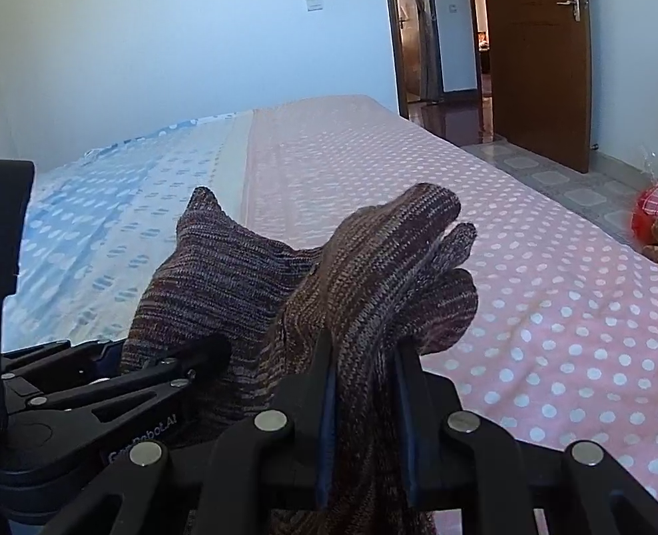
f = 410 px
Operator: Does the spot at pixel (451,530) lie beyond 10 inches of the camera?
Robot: Nope.
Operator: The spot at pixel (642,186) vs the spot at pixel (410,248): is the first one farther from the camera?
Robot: Yep.
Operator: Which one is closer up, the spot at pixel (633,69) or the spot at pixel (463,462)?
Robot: spot at pixel (463,462)
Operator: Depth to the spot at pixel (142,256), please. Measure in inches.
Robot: 20
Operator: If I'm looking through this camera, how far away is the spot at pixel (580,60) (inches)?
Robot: 65
